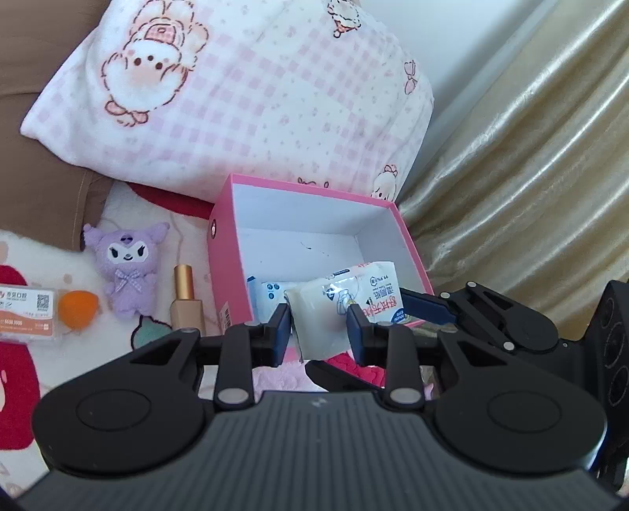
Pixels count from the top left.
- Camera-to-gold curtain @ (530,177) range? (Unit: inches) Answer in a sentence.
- The z-distance from the camera to the gold curtain @ (530,177) is 21 in.
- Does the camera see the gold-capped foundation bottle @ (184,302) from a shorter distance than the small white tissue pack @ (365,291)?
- No
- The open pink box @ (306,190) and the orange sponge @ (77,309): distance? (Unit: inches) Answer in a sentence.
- The 3D distance between the open pink box @ (306,190) and the orange sponge @ (77,309) comes to 13 in.
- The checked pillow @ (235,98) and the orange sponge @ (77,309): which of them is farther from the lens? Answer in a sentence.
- Comparing the checked pillow @ (235,98) with the orange sponge @ (77,309), the object at greater depth is the checked pillow.
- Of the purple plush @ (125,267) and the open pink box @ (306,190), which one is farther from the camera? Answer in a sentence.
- Of the open pink box @ (306,190) and the purple plush @ (125,267), the camera is farther from the open pink box.
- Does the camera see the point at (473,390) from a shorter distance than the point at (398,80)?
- Yes
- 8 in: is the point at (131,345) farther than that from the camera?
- Yes
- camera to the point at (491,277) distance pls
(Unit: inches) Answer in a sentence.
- In camera coordinates, the point at (491,277) has a depth of 25 in.
